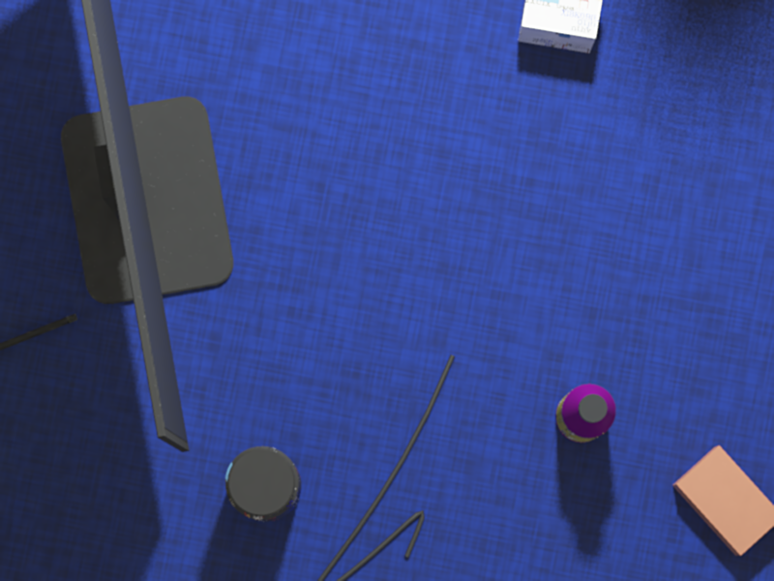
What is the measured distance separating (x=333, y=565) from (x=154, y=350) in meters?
0.501

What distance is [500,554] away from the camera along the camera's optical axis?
129.29 inches

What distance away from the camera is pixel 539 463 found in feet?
10.807

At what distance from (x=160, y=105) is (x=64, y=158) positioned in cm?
12.5

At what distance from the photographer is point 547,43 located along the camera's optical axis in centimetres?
332.1

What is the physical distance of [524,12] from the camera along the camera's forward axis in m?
3.246

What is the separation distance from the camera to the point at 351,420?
3.297m

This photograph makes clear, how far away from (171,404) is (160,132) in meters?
0.435

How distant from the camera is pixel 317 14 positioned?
10.962 ft

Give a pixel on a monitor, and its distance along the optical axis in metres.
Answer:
[150,207], 3.309 metres

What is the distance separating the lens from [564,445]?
10.813 feet

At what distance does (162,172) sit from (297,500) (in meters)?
0.405

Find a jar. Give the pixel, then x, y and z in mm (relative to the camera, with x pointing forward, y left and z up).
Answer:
[263, 483], at (3142, 133, -209)

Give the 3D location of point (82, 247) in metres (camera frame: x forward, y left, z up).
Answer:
(3.305, 0.346, 0.049)

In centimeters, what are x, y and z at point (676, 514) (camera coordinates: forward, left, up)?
(328.9, -32.8, -25.3)

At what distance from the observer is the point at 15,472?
3.290 m
